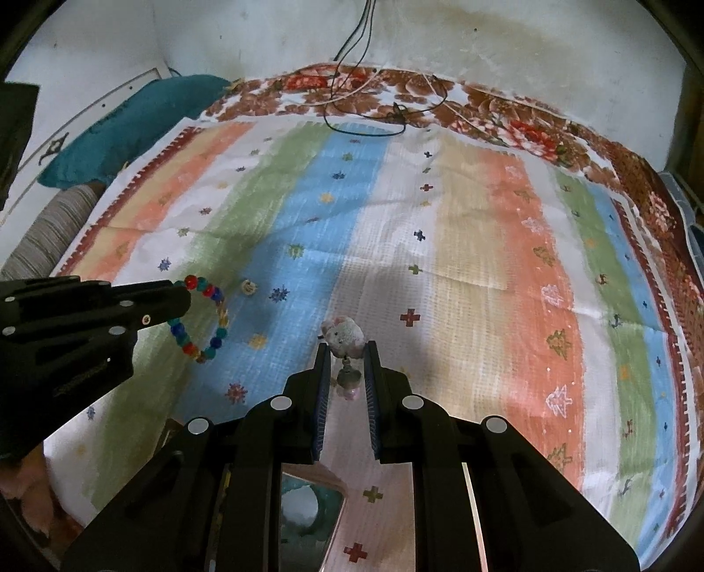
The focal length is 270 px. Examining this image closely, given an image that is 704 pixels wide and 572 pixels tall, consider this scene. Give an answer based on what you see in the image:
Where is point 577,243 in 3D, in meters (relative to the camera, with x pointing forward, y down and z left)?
(0.340, -0.075, -0.387)

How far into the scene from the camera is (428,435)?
0.210 ft

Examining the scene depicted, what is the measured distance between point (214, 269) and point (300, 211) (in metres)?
0.142

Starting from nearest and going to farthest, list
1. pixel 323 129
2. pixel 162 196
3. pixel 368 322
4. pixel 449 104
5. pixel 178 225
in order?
pixel 368 322 < pixel 178 225 < pixel 162 196 < pixel 323 129 < pixel 449 104

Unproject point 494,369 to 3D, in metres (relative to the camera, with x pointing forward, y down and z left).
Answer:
(0.234, 0.082, -0.143)

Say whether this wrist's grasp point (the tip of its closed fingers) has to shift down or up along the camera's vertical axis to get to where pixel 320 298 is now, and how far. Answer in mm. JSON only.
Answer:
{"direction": "up", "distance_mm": 25}

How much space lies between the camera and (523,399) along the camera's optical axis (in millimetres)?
215

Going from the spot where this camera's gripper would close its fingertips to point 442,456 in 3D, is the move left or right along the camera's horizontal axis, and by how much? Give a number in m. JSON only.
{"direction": "right", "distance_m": 0.022}

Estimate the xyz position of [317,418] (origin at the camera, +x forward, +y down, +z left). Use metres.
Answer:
(0.075, 0.040, 0.010)

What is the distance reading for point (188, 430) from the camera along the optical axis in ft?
0.198

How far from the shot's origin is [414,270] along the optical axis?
30.1 centimetres

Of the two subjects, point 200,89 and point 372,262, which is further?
point 200,89

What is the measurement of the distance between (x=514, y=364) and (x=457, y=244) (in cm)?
16.3

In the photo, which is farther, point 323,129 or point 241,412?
point 323,129

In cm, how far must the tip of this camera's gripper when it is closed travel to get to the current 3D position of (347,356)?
0.8

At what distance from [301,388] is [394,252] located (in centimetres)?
24.9

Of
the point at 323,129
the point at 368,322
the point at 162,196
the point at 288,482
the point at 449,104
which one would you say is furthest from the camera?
the point at 449,104

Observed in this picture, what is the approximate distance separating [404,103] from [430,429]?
29.69 inches

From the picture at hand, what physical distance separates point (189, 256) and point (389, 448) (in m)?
0.357

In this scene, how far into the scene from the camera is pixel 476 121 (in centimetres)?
54.6

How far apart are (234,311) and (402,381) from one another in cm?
23.6

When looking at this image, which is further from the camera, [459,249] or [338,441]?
[459,249]

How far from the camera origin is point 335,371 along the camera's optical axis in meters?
0.126

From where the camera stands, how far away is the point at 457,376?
0.233 m

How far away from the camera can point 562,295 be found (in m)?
0.281

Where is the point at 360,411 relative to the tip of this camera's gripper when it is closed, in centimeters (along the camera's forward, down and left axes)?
(8.9, 7.1, -0.6)

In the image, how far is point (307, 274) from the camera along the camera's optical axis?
304 millimetres
